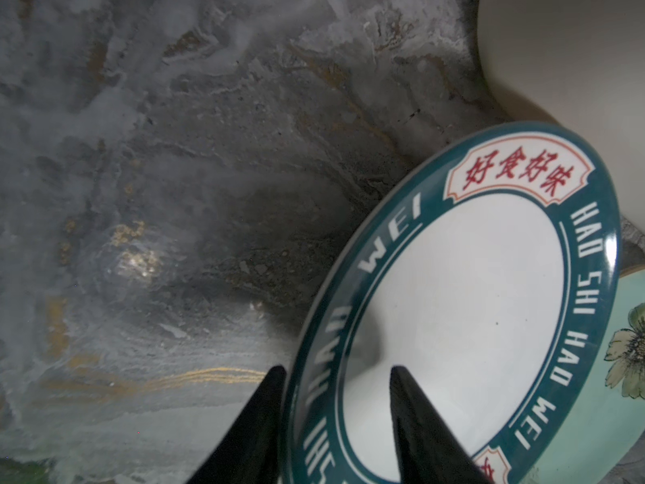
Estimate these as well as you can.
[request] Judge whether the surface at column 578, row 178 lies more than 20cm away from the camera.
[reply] no
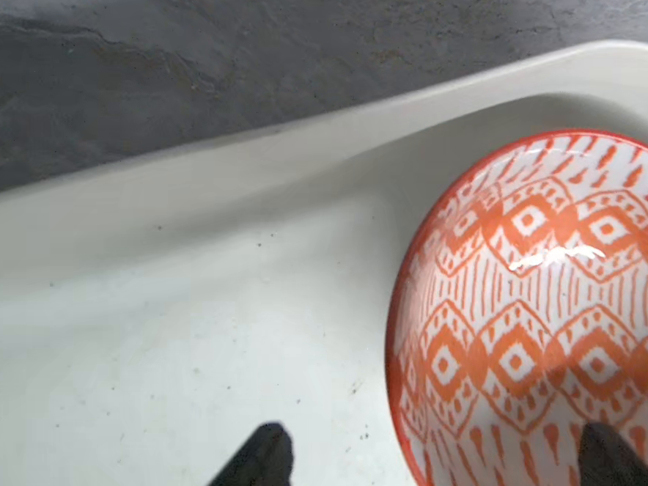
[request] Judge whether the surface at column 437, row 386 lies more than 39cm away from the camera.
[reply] no
